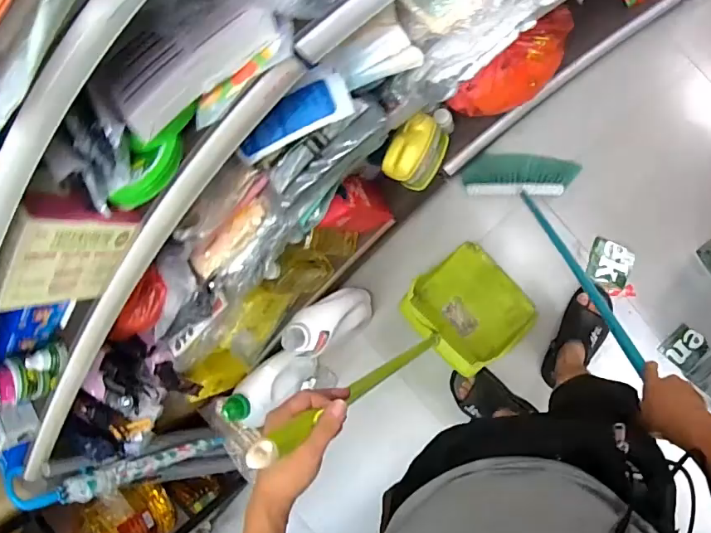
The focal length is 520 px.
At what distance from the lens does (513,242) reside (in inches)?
48.97

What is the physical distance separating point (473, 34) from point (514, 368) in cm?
84.1

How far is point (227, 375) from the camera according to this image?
1.260m

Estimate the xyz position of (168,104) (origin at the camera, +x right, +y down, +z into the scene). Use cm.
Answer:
(-22.3, -18.5, 54.0)

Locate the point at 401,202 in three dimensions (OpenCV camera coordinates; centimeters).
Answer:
(10.8, -15.4, 124.4)

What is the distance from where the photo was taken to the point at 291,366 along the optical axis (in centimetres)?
127.0

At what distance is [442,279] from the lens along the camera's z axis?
49.83 inches

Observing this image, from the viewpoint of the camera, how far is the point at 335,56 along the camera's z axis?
0.697 m

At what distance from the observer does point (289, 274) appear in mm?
1115

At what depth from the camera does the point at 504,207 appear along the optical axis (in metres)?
1.235

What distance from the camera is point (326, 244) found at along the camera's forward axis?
3.818 ft

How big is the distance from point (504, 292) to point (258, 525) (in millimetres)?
944

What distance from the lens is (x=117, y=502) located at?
33.64 inches

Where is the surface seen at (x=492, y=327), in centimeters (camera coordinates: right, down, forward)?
(33.6, 15.1, 122.6)
